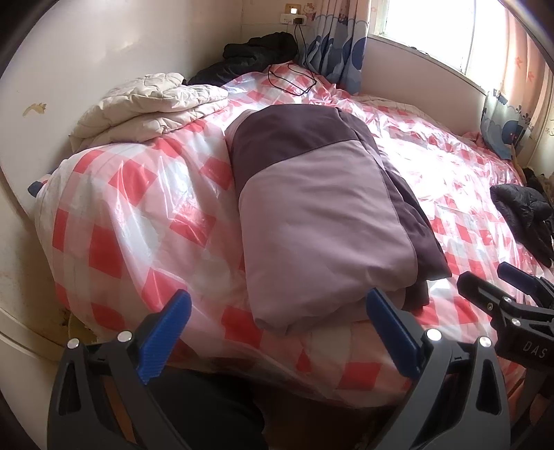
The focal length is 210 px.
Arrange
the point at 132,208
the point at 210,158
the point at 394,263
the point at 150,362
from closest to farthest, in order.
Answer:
1. the point at 150,362
2. the point at 394,263
3. the point at 132,208
4. the point at 210,158

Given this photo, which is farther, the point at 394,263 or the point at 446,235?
the point at 446,235

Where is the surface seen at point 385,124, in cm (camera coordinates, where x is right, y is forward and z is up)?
(45.8, 74.1, 45.9)

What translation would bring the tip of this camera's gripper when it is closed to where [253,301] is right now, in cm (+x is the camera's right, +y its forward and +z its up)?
(-2.5, 7.4, -3.4)

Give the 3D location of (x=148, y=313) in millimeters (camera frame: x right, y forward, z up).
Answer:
(-160, 215, -99)

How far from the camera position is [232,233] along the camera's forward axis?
306 millimetres

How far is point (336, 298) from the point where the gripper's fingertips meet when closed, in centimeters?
8.0

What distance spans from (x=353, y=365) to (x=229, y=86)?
2.847ft

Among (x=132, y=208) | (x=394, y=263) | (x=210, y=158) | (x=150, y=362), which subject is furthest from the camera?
(x=210, y=158)

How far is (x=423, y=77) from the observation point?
0.77 metres

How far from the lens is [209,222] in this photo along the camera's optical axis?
0.968 ft

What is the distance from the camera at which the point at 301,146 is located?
0.26m

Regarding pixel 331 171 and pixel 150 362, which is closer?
pixel 150 362

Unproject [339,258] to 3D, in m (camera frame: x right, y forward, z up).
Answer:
(0.057, 0.193, -0.024)

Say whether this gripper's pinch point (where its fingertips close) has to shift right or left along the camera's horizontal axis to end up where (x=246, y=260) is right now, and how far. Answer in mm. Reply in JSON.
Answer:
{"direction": "left", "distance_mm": 35}

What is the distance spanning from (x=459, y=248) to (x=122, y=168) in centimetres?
67.4

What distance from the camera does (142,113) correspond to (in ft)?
0.92

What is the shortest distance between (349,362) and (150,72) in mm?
919

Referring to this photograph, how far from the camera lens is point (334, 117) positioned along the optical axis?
0.28m

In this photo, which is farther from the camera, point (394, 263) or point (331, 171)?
point (331, 171)

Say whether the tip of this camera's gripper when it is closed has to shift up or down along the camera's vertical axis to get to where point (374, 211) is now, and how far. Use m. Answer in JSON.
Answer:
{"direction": "up", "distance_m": 0.058}

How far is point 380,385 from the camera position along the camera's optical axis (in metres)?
0.22

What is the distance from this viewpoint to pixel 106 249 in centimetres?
19.7

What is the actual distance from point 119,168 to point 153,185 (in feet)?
0.20

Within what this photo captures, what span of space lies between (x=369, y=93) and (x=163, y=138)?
115.2 cm

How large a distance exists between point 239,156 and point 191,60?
739 mm

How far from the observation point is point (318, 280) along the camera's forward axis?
0.19 meters
